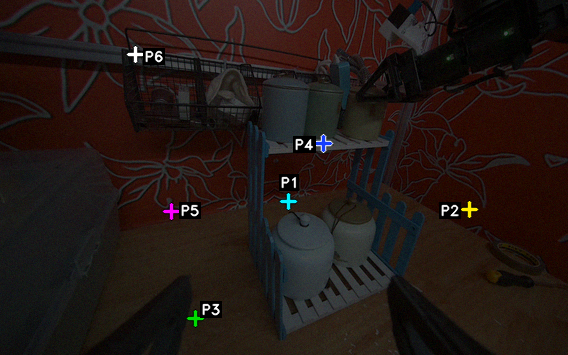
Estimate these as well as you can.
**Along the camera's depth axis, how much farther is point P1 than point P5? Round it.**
13 cm.

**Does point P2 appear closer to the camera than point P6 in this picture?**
Nope.

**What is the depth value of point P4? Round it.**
36 cm.

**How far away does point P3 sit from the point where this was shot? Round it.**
34 cm.

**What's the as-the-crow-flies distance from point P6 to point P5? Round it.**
37 cm.

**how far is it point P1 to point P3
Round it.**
41 cm.

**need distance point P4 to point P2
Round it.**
70 cm.

